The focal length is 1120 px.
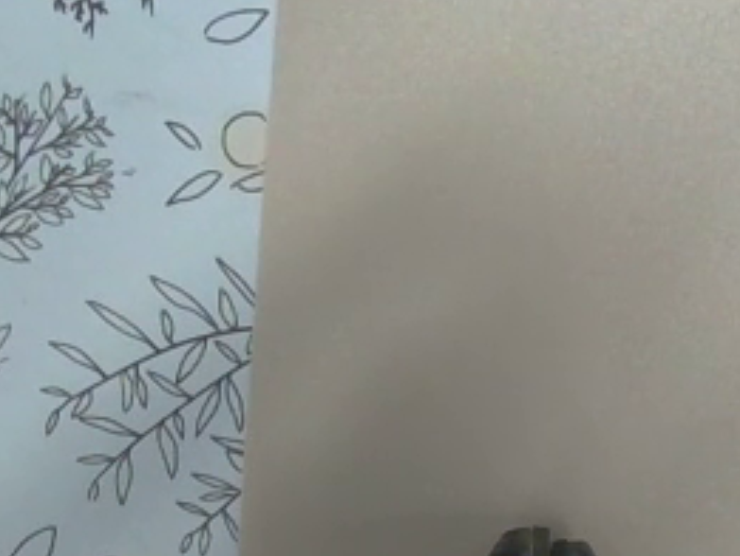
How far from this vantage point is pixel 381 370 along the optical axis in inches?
5.80

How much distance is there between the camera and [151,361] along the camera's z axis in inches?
5.97

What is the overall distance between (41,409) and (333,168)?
50mm

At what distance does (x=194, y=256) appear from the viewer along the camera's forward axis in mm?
150

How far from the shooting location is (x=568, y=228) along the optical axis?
0.142m

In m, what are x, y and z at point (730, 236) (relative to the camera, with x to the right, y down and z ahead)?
(0.046, -0.006, 0.139)

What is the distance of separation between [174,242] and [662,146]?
0.208 ft

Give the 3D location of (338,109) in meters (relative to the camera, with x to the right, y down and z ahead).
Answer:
(-0.003, -0.021, 0.146)

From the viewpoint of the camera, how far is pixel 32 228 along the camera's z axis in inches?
6.01

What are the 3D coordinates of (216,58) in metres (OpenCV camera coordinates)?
(-0.018, -0.027, 0.148)

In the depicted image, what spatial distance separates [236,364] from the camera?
150mm

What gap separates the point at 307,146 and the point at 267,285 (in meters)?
0.018

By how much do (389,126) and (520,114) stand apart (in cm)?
1.6

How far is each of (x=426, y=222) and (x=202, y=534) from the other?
0.052m

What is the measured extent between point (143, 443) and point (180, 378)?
0.010m

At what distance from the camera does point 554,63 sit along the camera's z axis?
142mm

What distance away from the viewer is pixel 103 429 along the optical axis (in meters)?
0.153

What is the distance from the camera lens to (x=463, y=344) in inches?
5.73
